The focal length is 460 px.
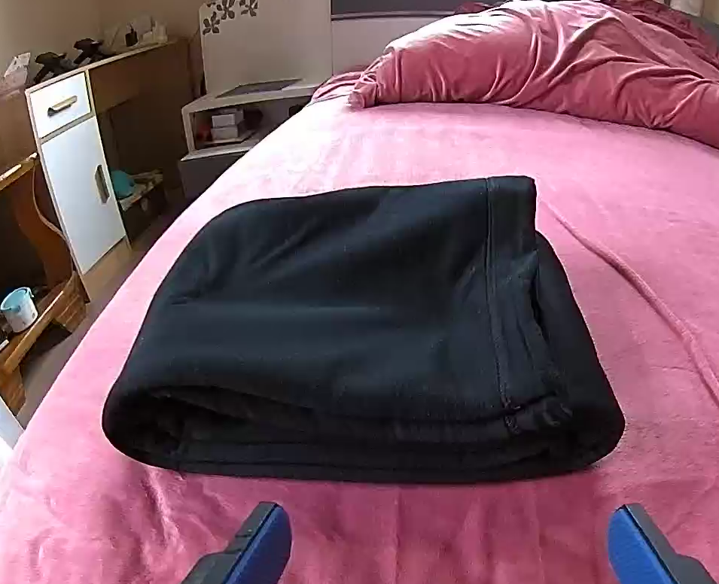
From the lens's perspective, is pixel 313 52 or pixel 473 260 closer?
pixel 473 260

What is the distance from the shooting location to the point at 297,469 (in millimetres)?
244

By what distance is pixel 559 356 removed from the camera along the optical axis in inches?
8.32

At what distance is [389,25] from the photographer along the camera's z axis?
1.56 m

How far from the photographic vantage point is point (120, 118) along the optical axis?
6.133ft

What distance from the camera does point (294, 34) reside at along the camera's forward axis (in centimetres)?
162.9

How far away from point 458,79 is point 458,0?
0.79 metres

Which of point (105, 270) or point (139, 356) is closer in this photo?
point (139, 356)

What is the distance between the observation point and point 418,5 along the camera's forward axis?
1.50 meters

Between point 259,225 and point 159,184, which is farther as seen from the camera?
point 159,184

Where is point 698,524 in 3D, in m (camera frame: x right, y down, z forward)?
(0.183, 0.123, 0.178)

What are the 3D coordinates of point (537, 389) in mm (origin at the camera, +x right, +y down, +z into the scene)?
(80, 43, 193)

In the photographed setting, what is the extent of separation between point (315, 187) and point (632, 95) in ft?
2.67

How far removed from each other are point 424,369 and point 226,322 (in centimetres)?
11.8

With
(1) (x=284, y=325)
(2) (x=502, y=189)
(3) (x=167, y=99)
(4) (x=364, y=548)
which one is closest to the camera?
(4) (x=364, y=548)

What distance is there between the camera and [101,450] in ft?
0.92

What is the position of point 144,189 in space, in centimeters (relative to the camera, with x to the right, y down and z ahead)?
(-90.4, -45.4, 175.5)

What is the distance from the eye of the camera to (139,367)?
23.5 cm

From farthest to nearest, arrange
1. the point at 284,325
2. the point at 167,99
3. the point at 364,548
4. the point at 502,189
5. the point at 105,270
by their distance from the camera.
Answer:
the point at 167,99 > the point at 105,270 > the point at 502,189 > the point at 284,325 > the point at 364,548

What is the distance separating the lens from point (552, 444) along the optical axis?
0.21 m

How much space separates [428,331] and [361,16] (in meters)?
1.70

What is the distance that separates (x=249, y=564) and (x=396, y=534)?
0.15m

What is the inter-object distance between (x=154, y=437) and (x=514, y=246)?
25.4cm
